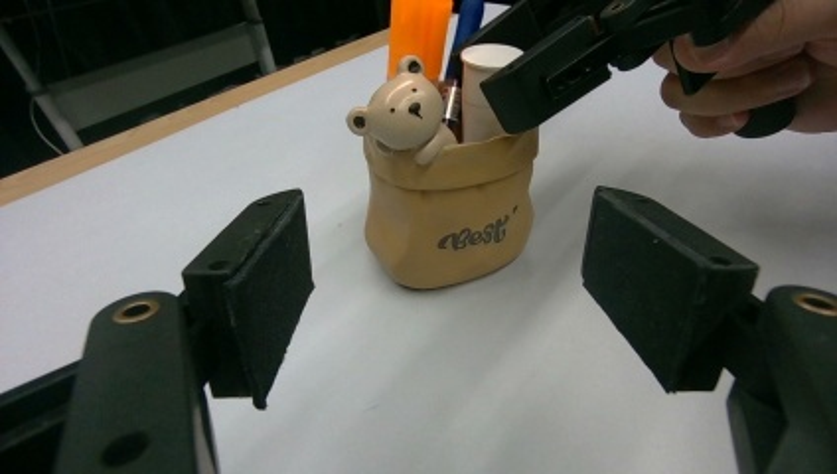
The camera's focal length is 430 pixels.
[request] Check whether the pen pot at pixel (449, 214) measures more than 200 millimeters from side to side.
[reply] nope
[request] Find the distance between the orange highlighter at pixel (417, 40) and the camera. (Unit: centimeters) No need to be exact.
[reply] approx. 18 centimeters
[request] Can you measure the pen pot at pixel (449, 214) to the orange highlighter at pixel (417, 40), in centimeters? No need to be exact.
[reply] approx. 7 centimeters
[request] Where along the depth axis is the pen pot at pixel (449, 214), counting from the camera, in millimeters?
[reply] approx. 181 millimeters
